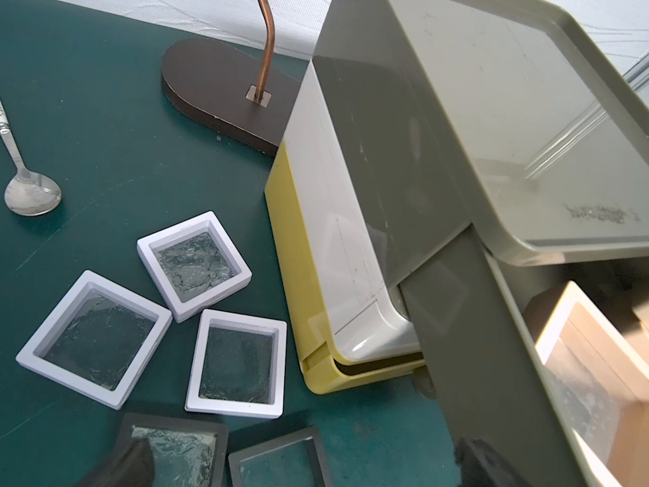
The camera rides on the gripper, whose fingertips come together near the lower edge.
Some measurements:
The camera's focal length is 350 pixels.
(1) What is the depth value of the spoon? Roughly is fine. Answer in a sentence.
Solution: The range from the camera to the spoon is 0.27 m.
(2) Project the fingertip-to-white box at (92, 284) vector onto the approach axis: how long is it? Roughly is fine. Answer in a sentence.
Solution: The fingertips would draw even with the white box at (92, 284) after a forward move of 0.16 m.
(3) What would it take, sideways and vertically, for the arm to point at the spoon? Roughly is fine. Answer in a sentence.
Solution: In the plane perpendicular to the gripper's axis, the tool must move to align with the spoon by 0.21 m to the left and 0.01 m up.
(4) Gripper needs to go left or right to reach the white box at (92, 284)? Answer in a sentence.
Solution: Horizontally, the white box at (92, 284) is offset from the gripper to the left.
